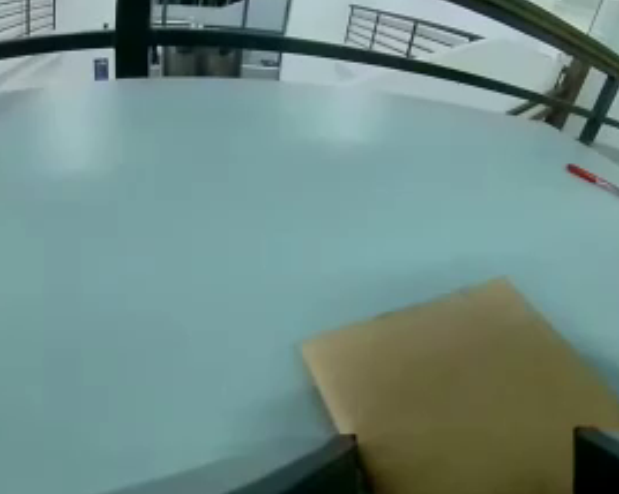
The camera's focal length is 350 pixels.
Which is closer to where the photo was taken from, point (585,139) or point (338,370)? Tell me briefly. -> Point (338,370).
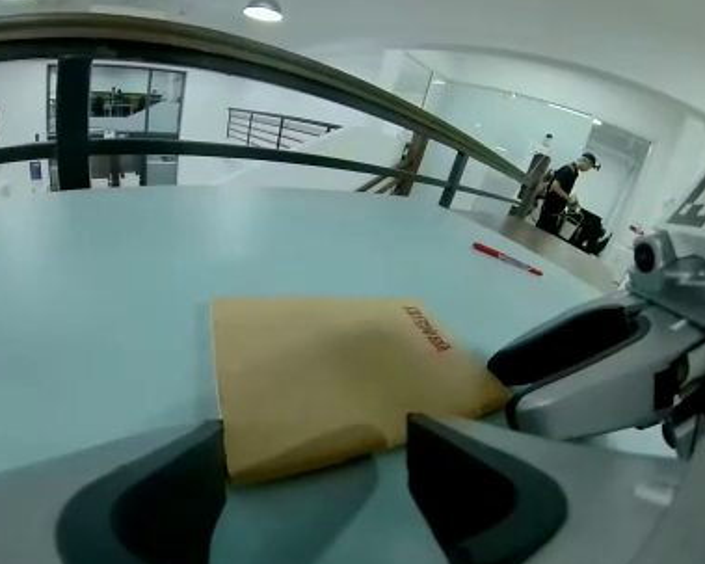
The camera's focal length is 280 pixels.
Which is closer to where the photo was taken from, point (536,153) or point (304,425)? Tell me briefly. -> Point (304,425).
